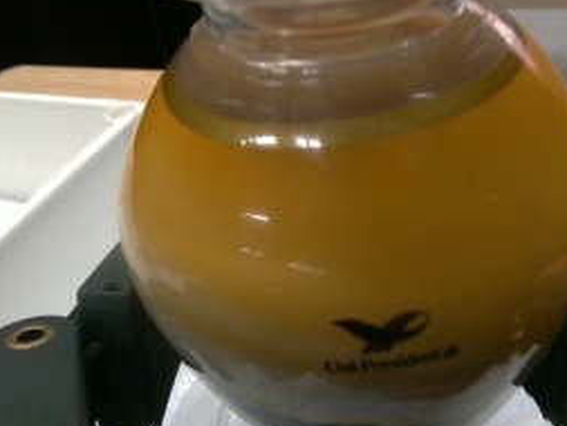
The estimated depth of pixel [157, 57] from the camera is 58 in.
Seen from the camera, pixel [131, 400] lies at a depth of 3 in.
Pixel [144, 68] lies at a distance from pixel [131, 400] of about 60 in.
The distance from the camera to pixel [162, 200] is 3 in.
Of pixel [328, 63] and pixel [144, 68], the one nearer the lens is pixel [328, 63].
